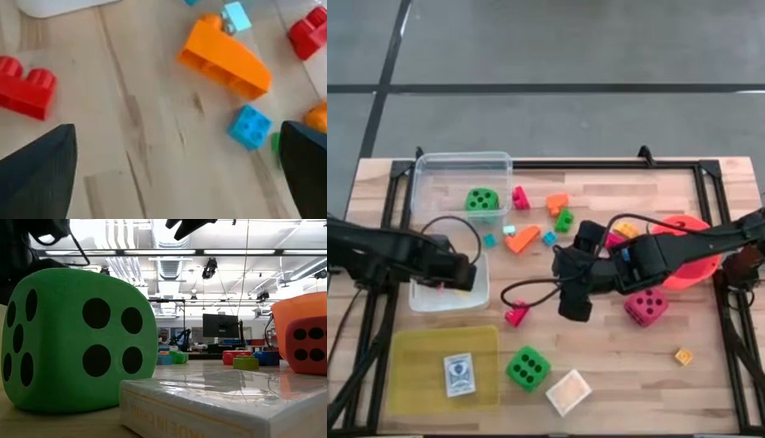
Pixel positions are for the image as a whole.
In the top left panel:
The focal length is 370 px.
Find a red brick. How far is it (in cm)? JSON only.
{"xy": [16, 87], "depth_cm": 30.7}
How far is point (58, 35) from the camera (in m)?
0.368
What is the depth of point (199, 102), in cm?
37.8
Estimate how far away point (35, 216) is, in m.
0.076
